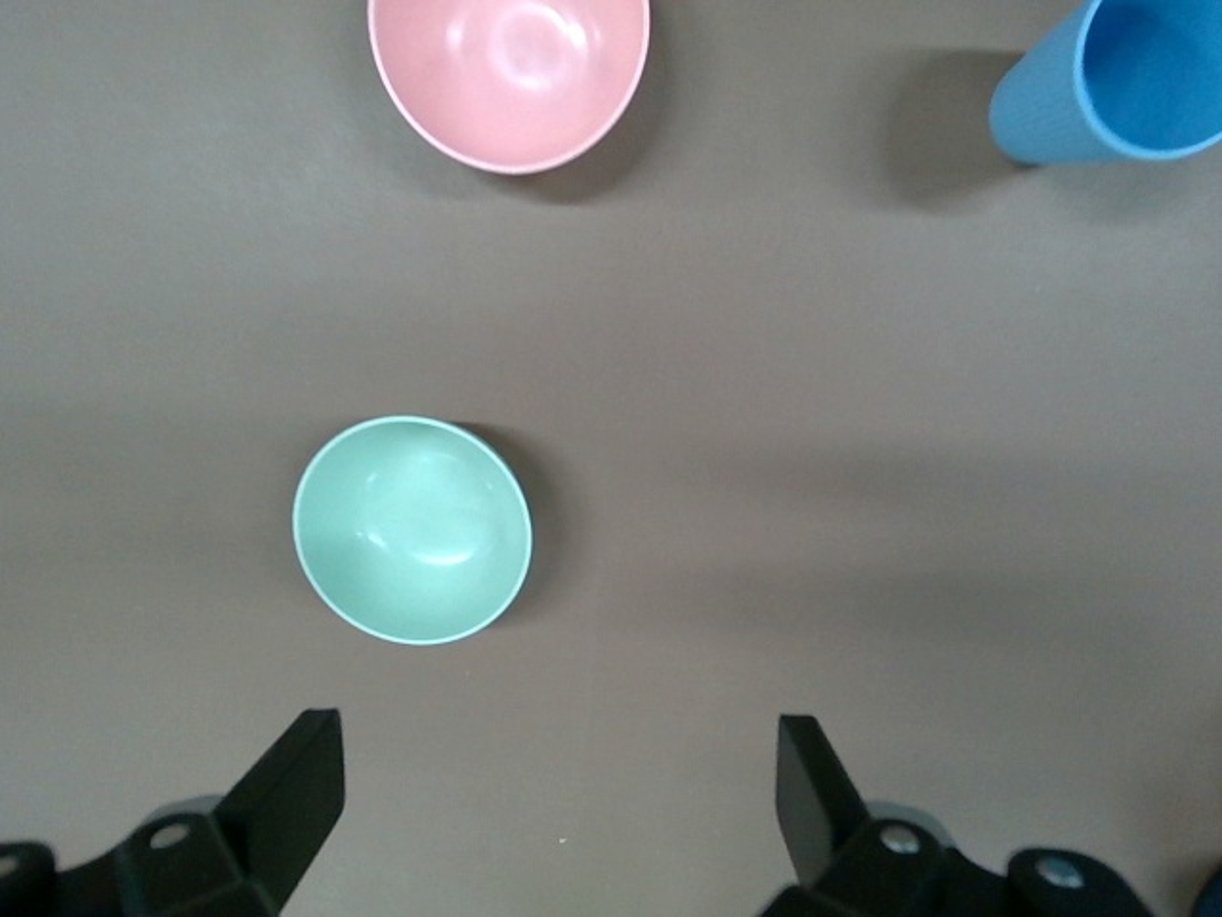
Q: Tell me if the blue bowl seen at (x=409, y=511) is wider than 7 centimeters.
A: yes
